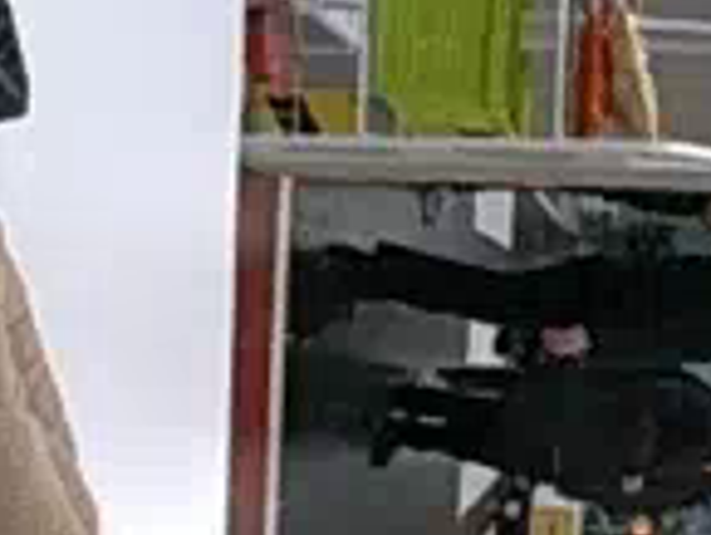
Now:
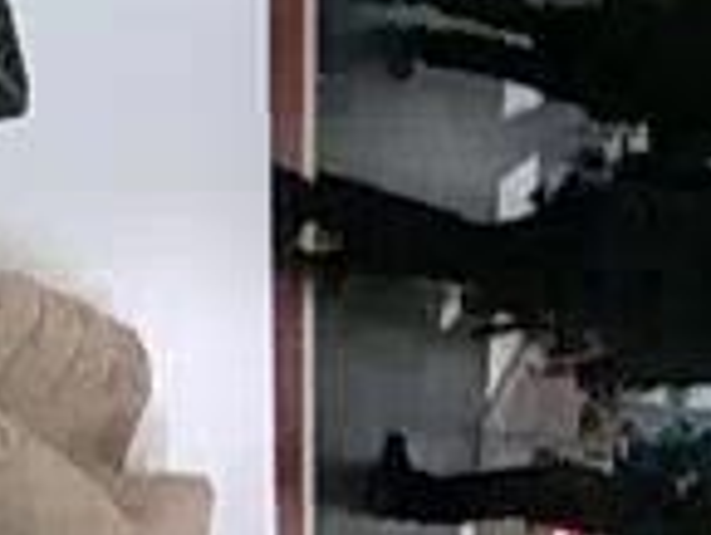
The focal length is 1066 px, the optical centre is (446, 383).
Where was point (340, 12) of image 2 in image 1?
[310, 278]
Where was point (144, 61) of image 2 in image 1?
[114, 345]
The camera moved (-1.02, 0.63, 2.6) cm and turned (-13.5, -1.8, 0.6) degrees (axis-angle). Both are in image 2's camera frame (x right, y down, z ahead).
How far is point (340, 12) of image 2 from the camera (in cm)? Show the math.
In image 1: (310, 278)
Lens distortion: small
With the camera's turn undone = (310, 278) rotated by (13.5, 1.8, -0.6) degrees = (335, 16)
Shift in x = 335 − 340 = -5 px, too small to triangulate
Estimated depth ≈ 329.9 cm
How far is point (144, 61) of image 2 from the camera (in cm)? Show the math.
In image 1: (114, 345)
Lens distortion: small
With the camera's turn undone = (114, 345) rotated by (13.5, 1.8, -0.6) degrees = (137, 92)
Shift in y = 92 − 61 = 31 px
Pixels from centre = 92 − 383 = -291 px
Depth = (focal length × move down − pixels from centre × move ahead) ÷ shift = (1066 × 0.63 − (-291) × 2.6) ÷ 31 = (671.58 − (-756.6)) ÷ 31 = 1428.18 ÷ 31 = 46.1 cm
